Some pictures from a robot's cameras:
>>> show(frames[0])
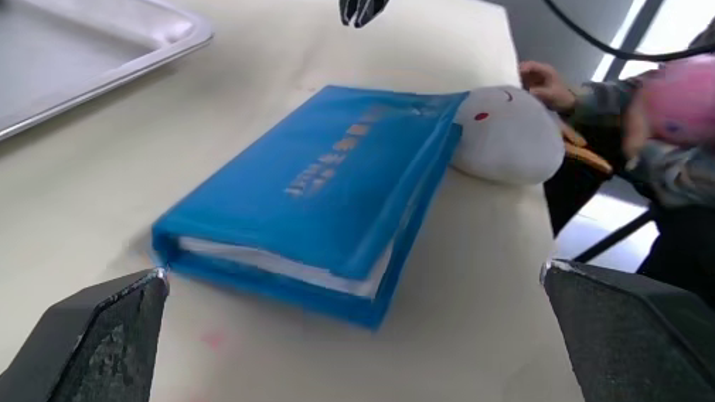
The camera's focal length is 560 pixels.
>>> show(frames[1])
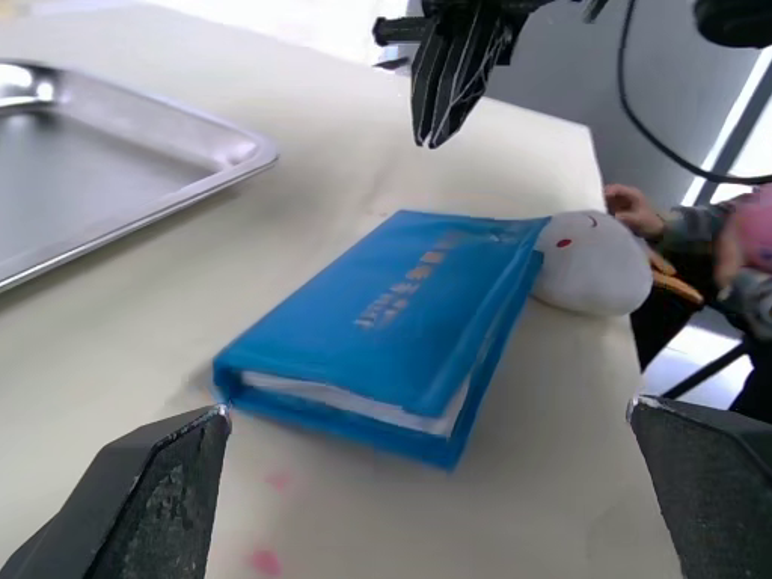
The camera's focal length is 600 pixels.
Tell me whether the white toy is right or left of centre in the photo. right
